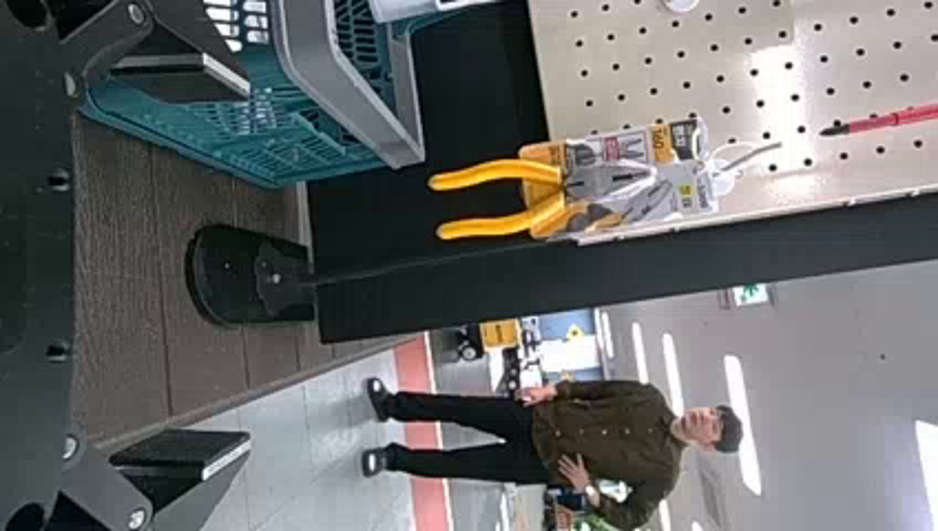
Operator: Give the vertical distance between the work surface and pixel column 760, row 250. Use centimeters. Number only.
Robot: 43.7
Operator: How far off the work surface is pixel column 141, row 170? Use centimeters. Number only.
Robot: 0.0
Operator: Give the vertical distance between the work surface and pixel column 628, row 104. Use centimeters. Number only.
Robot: 34.4
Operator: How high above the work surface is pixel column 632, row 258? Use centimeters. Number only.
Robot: 32.5
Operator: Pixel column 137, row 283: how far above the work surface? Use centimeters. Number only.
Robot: 0.0
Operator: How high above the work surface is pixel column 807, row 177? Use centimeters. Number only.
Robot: 48.0
